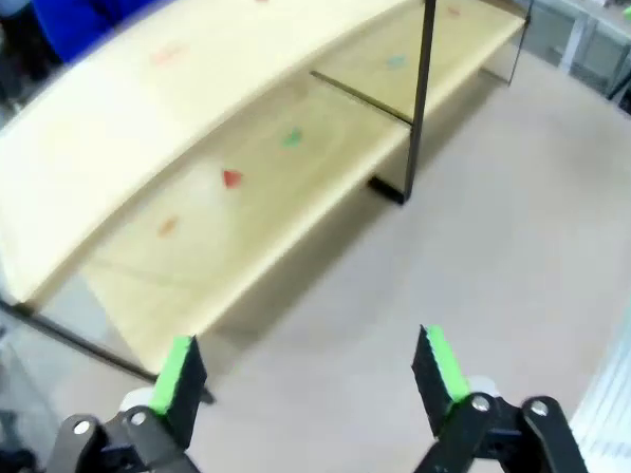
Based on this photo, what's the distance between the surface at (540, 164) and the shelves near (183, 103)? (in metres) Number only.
0.616
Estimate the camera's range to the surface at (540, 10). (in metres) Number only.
2.560
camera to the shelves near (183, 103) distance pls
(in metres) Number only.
0.224
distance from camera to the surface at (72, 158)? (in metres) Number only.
0.215
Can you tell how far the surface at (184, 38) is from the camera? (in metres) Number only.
0.267
